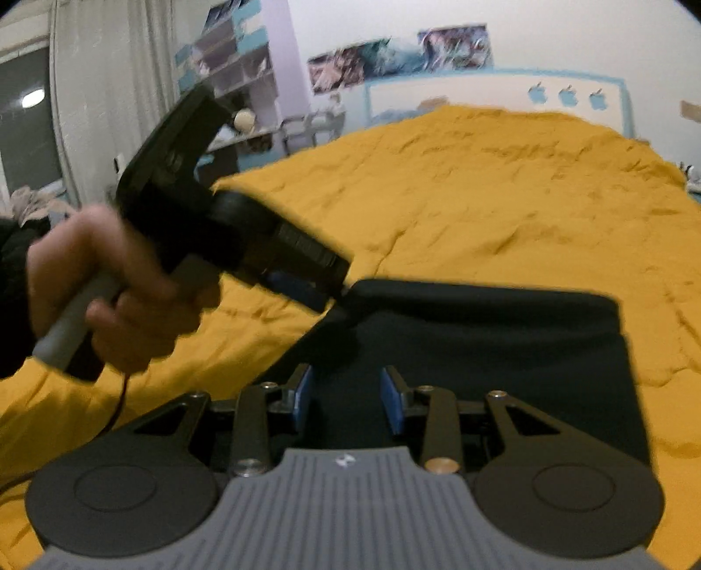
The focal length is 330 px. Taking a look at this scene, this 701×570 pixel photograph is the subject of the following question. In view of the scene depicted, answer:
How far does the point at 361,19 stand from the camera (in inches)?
62.28

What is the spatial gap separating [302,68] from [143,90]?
153.8 centimetres

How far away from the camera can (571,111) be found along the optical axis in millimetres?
1196

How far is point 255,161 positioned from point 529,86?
185.1 centimetres

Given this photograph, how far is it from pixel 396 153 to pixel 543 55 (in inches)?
44.58

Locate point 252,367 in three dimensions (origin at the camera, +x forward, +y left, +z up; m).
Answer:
(0.260, 0.079, -0.062)

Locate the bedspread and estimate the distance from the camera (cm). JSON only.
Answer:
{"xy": [504, 176], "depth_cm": 70.5}

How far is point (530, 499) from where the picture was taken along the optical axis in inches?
1.81

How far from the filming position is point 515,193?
0.564 meters

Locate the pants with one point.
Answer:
[504,333]

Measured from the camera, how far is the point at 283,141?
6.303 feet

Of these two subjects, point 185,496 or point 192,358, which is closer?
point 185,496

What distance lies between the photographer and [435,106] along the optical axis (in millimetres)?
1637

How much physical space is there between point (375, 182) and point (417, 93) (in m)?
1.303

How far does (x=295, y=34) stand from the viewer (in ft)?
6.098

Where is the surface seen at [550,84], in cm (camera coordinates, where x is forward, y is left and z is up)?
(119.9, -105.3, 107.7)

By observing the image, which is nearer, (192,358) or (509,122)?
(192,358)

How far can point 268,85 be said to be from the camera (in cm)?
200.4

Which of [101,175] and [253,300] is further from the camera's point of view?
[101,175]
